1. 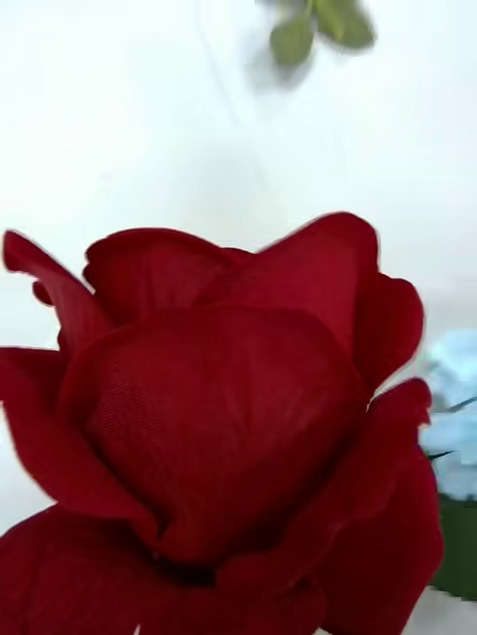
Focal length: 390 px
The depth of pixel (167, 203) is 23.2 centimetres.
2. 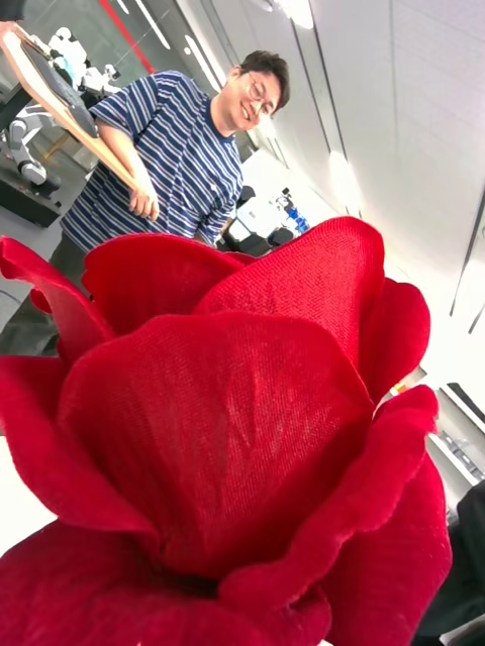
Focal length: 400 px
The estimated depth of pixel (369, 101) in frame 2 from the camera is 351.2 centimetres.
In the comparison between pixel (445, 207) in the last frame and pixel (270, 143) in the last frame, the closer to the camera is pixel (445, 207) in the last frame.
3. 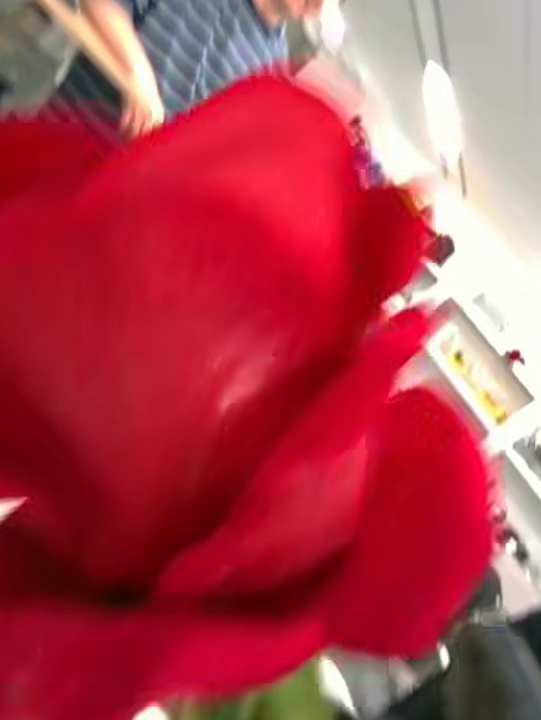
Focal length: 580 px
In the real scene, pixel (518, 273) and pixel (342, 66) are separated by 272.4 centimetres, point to point.
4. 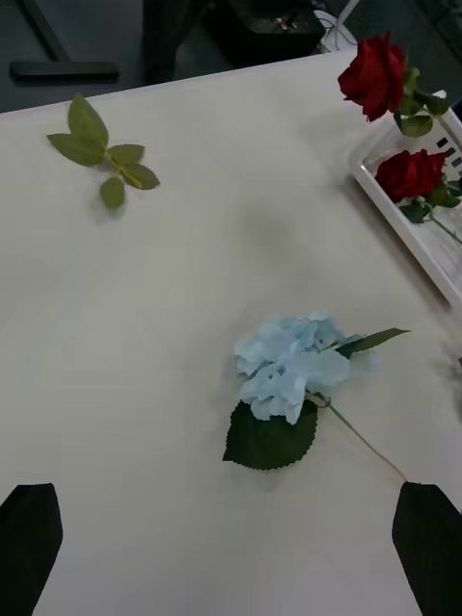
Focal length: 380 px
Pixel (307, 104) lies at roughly 69.2 centimetres from the camera.
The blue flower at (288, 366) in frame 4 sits 36.0 centimetres from the camera.
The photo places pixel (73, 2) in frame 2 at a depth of 407.2 centimetres.
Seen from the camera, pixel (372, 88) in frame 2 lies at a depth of 337.8 centimetres.
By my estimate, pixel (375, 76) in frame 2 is 324.3 centimetres from the camera.
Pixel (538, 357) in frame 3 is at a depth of 466.5 centimetres.
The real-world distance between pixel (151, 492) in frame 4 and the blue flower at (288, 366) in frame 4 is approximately 16.8 centimetres.
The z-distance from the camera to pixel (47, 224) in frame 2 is 342.3 centimetres.
